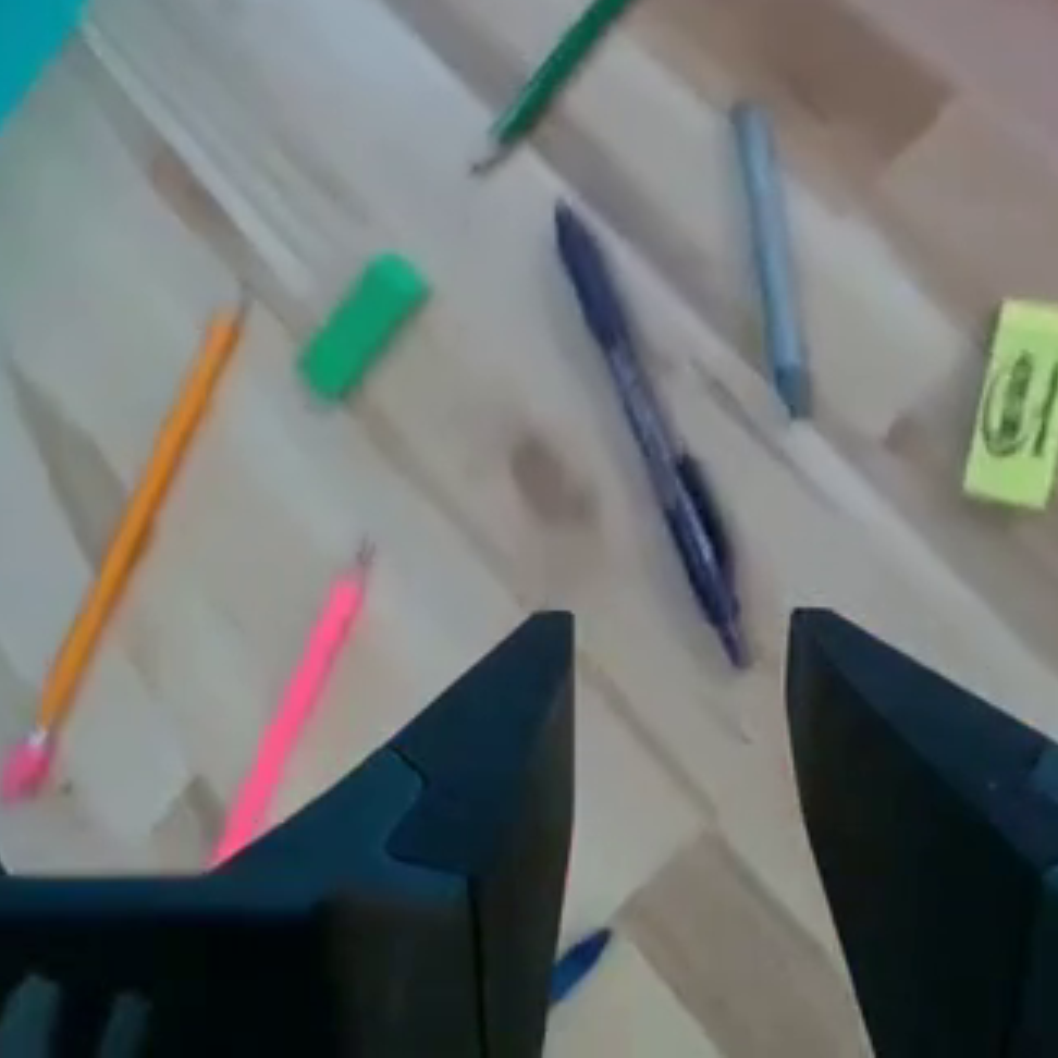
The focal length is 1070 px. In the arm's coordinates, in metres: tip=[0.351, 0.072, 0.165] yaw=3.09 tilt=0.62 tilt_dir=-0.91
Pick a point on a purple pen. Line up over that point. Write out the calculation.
Purple pen: at (661, 468)
Spot straight below the gripper: (931, 609)
Offset right in the picture ≈ -0.069 m
Offset up in the picture ≈ 0.037 m
Picture right, in the arm's axes = (cos(yaw), sin(yaw)) = (cos(3.09), sin(3.09)) = (-0.999, 0.052)
Picture up, in the arm's axes = (-sin(yaw), cos(yaw)) = (-0.052, -0.999)
Move = offset right * picture right + offset up * picture up = -0.069 * (-0.999, 0.052) + 0.037 * (-0.052, -0.999) = (0.067, -0.041) m
Target = tip + move = (0.351, 0.072) + (0.067, -0.041) = (0.418, 0.031) m
Distance to move = sqrt(0.067^2 + (-0.041)^2) = 0.079 m
Lined up before the move (within 0.02 m)? 0.079 >= 0.02, so no
